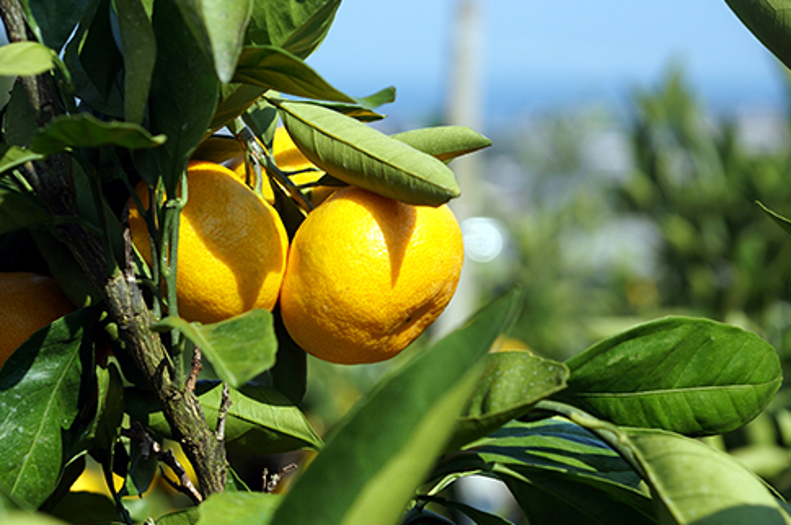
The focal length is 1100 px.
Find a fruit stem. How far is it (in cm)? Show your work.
Pixel: (271, 167)
Edges: (240, 121), (310, 211)
Size in pixels = sqrt((310 - 240)^2 + (211 - 121)^2) = 114 px
Real size ≈ 4.6 cm
Depth = focal length * real size / size in pixels = 1100 * 4.6 / 114 = 44.4 cm
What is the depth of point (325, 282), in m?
0.41
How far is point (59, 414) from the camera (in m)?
0.40
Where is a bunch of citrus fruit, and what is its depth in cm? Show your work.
Pixel: (322, 269)
Edges: (129, 224), (452, 289)
Size in pixels = sqrt((452 - 129)^2 + (289 - 224)^2) = 329 px
Real size ≈ 12.5 cm
Depth = focal length * real size / size in pixels = 1100 * 12.5 / 329 = 41.8 cm
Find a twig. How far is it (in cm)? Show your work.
Pixel: (163, 458)
Edges: (131, 426), (201, 501)
Size in pixels = sqrt((201 - 131)^2 + (501 - 426)^2) = 103 px
Real size ≈ 4.0 cm
Depth = focal length * real size / size in pixels = 1100 * 4.0 / 103 = 42.7 cm
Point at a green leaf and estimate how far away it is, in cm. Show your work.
Pixel: (676, 377)
Edges: (570, 380), (780, 374)
Size in pixels = sqrt((780 - 570)^2 + (380 - 374)^2) = 210 px
Real size ≈ 7.7 cm
Depth = focal length * real size / size in pixels = 1100 * 7.7 / 210 = 40.3 cm
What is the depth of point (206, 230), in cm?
40.8
